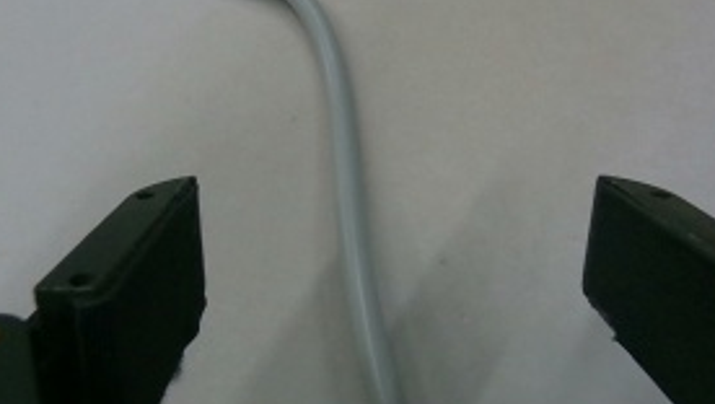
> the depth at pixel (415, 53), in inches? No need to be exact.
7 in.
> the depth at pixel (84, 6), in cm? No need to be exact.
18 cm from the camera.
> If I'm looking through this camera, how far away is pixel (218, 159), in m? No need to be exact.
0.16 m.
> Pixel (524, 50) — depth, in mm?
The depth is 163 mm.
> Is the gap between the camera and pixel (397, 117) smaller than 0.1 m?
nope
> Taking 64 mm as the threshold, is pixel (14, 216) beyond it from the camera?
yep
